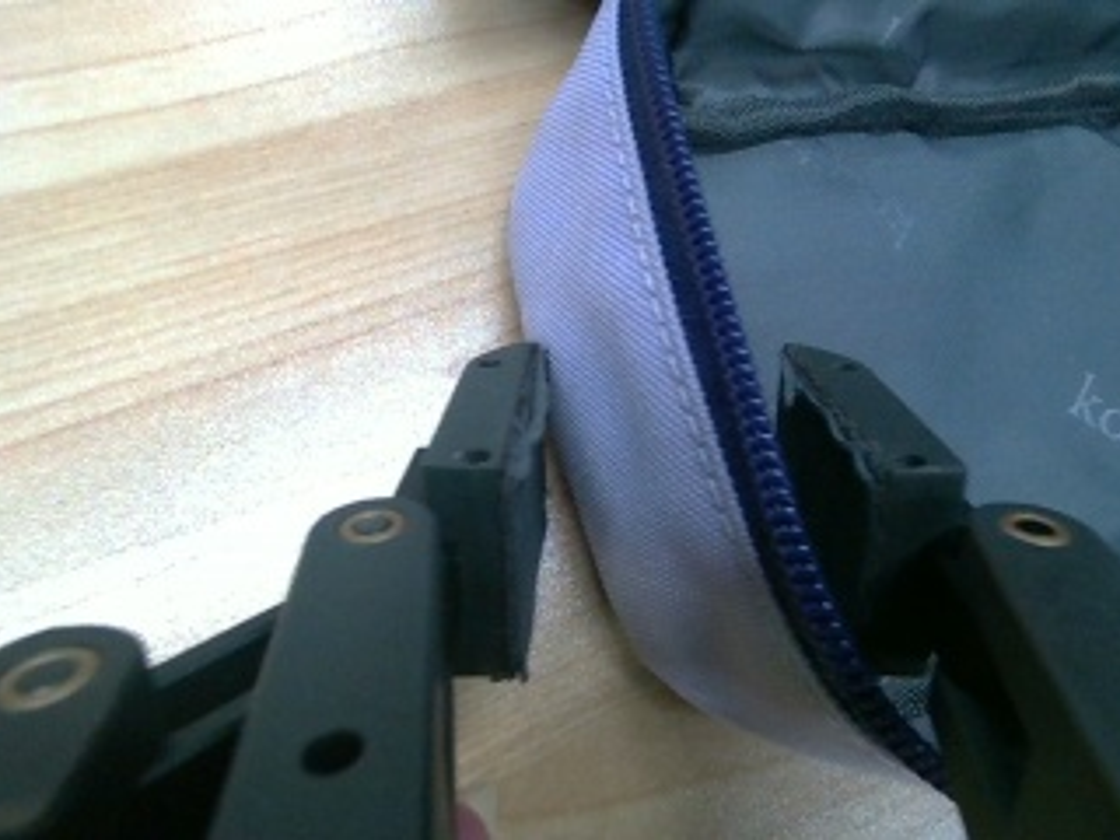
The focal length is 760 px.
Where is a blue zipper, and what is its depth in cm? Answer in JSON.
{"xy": [680, 218], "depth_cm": 7.0}
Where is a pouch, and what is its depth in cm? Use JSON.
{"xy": [1006, 197], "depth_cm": 14.0}
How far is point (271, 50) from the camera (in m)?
0.12
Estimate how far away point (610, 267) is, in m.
0.08
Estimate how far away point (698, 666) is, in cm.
8.1
